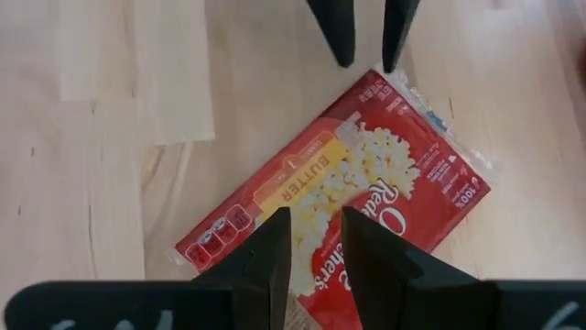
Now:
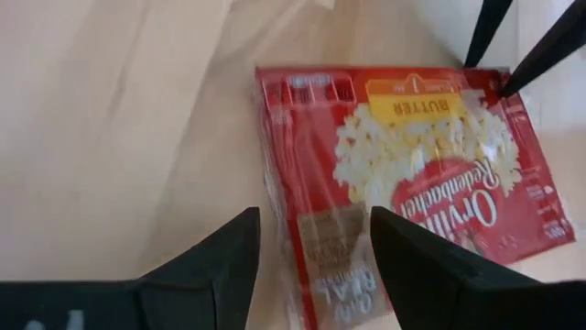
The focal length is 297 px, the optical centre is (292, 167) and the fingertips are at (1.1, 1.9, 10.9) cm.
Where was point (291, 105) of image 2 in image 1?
[210, 257]
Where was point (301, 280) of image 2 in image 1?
out of view
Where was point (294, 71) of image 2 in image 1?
[199, 231]
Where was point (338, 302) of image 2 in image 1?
out of view
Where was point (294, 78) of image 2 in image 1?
[202, 237]
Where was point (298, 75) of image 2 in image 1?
[203, 233]
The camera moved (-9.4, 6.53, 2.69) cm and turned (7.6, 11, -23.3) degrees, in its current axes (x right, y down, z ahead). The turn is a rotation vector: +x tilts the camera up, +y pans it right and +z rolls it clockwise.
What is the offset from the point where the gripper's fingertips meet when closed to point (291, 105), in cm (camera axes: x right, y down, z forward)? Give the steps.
Same point in image 1: (210, 257)
Lens distortion: small
Without the rotation = (210, 257) rotated by (-7.6, -11, 23.3) degrees = (98, 253)
Shift in x = 98 − 291 = -193 px
Pixels from centre = 98 − 292 = -194 px
Depth = (focal length × move right − pixels from centre × move ahead) / shift = (297 × (-9.4) − (-194) × 2.69) / (-193) = (-2791.8 − (-521.86)) / (-193) = -2269.94 / (-193) = 11.8 cm
Right of the camera = (x − centre x) × depth / focal length = (291 − 292) × 11.8 / 297 = 0.0 cm
Down from the camera = (y − centre y) × depth / focal length = (105 − 167) × 11.8 / 297 = -2.5 cm
From the fingertips = (right, down, depth) − fingertips = (0.0, -2.5, 11.8) − (1.1, 1.9, 10.9) = (-1.1, -4.4, 0.9) cm
Would closing now pinch that exact spot? no
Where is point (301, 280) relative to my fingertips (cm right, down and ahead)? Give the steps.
Same point in image 1: out of view, so can't triangulate
Depth by eye ≈ 10.0 cm
Right of the camera = (x − centre x) × depth / focal length = (301 − 292) × 10.0 / 297 = 0.3 cm
Down from the camera = (y − centre y) × depth / focal length = (280 − 167) × 10.0 / 297 = 3.8 cm
From the fingertips = (right, down, depth) − fingertips = (0.3, 3.8, 10.0) − (1.1, 1.9, 10.9) = (-0.8, 1.9, -0.9) cm
Would closing now pinch that exact spot? maybe
